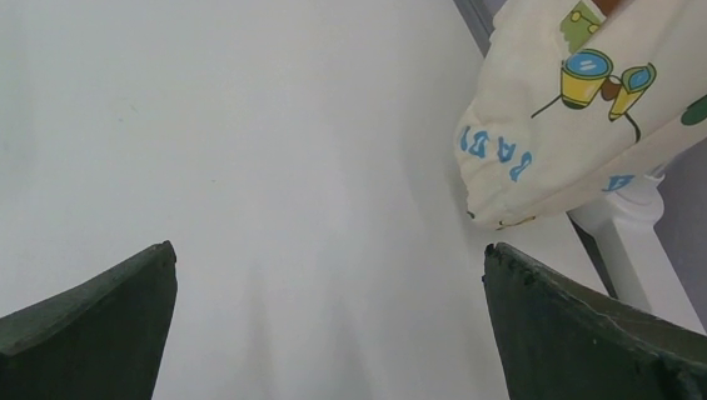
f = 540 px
**Question:** Check if the printed garment @ [607, 54] is closer to camera than point [90, 375].
**Answer:** nope

**Question:** depth of point [337, 305]
Give it in inches. No need to be exact. Say it as you would aloud.
**Answer:** ten inches

**Question:** Depth estimate for point [551, 383], please. Give it in inches. No need to be exact. Say it as you would aloud.
**Answer:** four inches

**Question:** Quick one: depth of point [339, 240] in inches? No need to be exact. Say it as you would aloud.
**Answer:** eleven inches

**Question:** depth of point [315, 289]
Give it in inches. No need to be exact. Say it as you would aloud.
**Answer:** ten inches

**Question:** How far from the camera would you say point [583, 210] is in inches? No need to be exact. Say it as you would aloud.
**Answer:** thirteen inches

